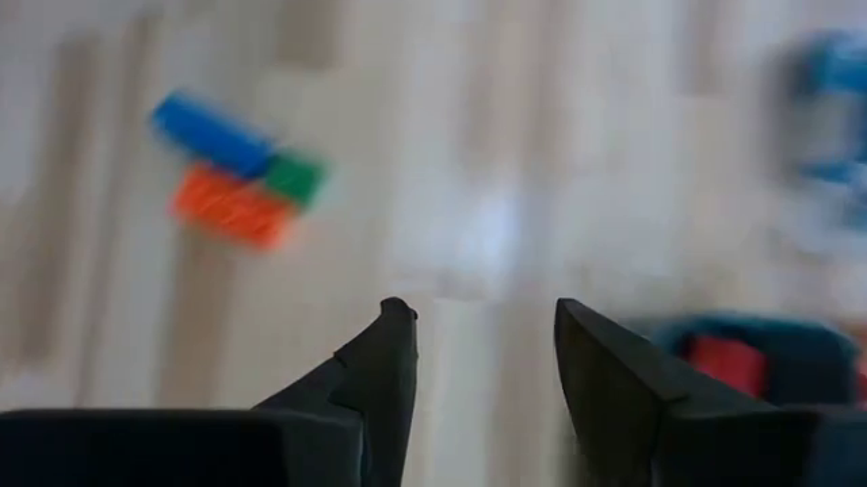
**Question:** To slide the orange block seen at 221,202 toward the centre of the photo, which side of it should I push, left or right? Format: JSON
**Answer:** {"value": "left"}

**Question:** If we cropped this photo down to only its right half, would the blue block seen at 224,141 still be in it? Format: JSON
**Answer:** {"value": "no"}

